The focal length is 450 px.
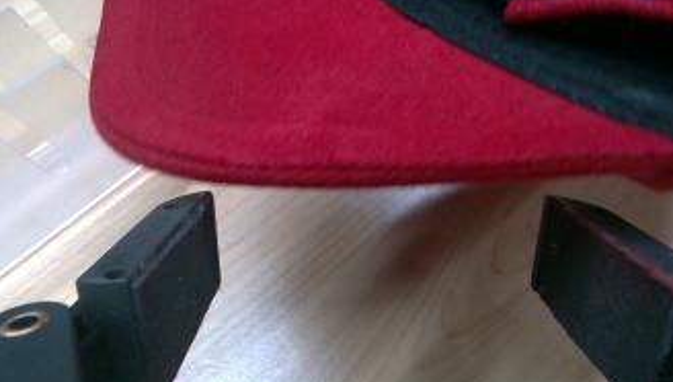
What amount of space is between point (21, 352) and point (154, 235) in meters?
0.029

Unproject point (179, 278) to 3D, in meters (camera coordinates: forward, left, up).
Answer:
(0.082, 0.029, -0.016)

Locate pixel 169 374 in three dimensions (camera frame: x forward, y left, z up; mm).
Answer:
(78, 30, -33)

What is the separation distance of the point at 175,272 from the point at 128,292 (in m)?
0.015

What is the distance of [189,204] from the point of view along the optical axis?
9.5 cm

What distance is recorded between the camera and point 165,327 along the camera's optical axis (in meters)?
0.076

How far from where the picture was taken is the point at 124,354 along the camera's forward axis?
0.069 metres

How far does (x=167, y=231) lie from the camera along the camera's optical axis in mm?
83

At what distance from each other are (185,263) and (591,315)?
7.6 centimetres

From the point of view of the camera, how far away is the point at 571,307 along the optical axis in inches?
3.41

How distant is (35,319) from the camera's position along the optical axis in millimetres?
62

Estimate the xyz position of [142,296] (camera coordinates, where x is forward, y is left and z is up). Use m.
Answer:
(0.068, 0.030, -0.016)

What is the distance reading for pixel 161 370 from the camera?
7.5 centimetres

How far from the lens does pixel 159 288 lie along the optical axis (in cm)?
7.4

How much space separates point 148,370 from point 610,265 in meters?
0.079

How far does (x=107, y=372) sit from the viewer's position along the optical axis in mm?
68
